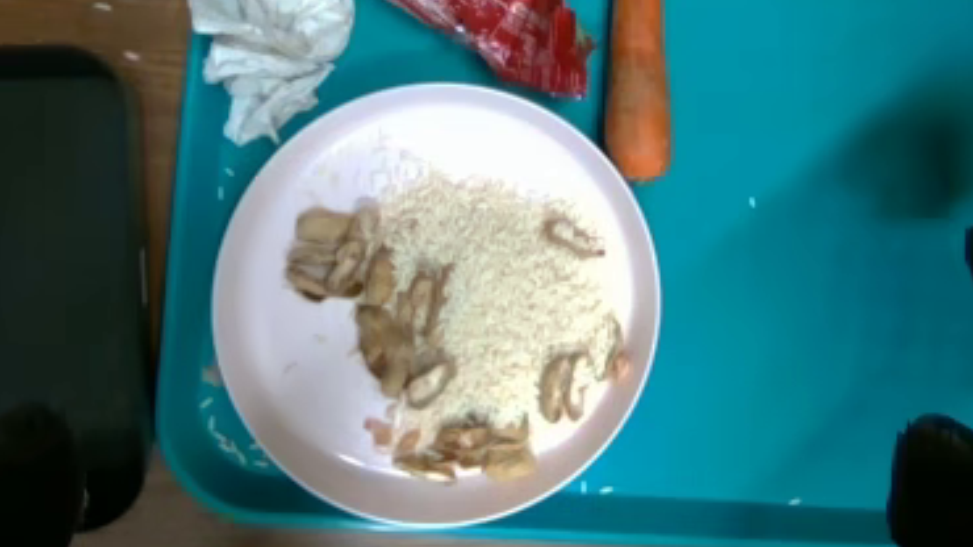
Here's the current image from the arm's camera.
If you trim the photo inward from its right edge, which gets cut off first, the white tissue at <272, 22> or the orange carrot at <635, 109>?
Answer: the orange carrot
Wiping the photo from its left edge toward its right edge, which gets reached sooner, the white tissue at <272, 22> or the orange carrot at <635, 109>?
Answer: the white tissue
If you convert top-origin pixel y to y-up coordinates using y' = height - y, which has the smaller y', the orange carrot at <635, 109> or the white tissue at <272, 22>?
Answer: the orange carrot
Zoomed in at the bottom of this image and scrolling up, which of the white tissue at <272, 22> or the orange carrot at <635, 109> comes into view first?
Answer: the orange carrot
